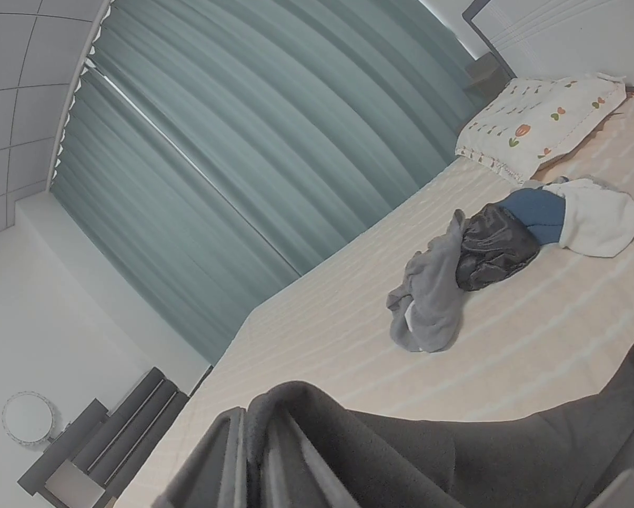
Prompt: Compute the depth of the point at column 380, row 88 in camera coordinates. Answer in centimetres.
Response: About 139.1 cm.

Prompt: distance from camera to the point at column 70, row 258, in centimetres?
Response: About 200.1 cm.

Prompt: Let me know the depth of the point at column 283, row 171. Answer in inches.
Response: About 66.1 in.

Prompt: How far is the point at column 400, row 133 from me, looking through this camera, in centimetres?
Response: About 147.5 cm.

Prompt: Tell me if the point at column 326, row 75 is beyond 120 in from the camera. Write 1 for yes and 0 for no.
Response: 0

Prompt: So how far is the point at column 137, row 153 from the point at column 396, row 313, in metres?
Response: About 2.155 m.

